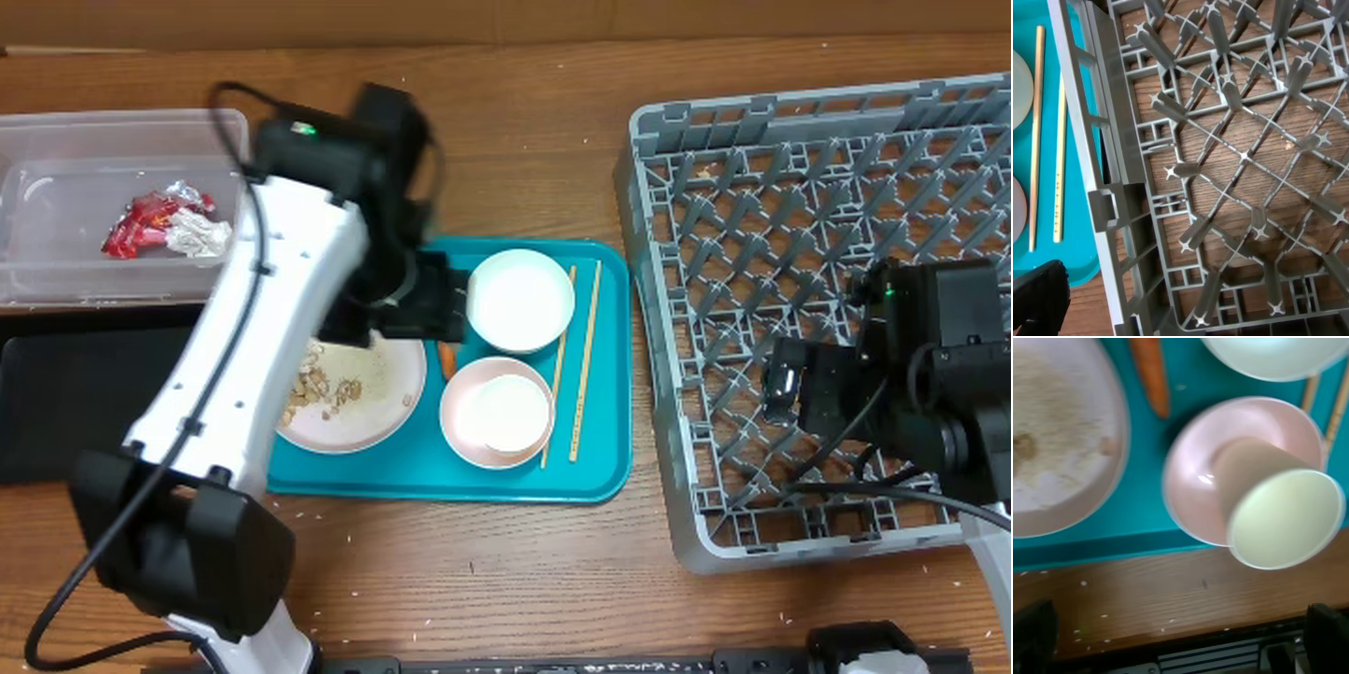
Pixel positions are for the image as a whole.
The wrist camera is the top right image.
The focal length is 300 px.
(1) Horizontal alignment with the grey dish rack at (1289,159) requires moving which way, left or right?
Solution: right
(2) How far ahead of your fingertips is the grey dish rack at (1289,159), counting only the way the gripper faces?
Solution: around 0.190m
